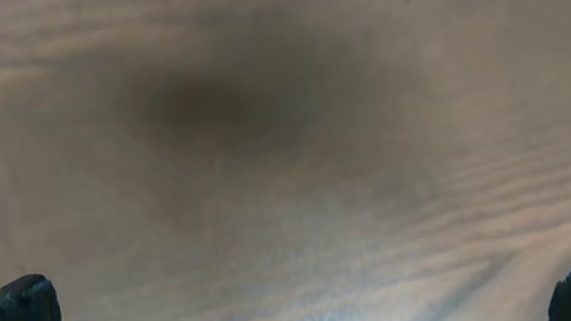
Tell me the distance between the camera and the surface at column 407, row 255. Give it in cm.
28.3 cm

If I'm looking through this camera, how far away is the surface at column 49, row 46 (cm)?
30.5 cm

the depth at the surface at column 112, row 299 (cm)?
27.6 cm

